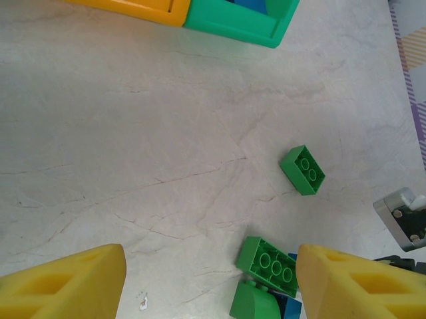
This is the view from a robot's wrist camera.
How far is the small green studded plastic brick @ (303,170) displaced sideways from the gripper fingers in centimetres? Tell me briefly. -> 10 centimeters to the right or so.
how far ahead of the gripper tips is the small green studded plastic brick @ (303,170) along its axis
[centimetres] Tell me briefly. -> Looks like 19 centimeters.
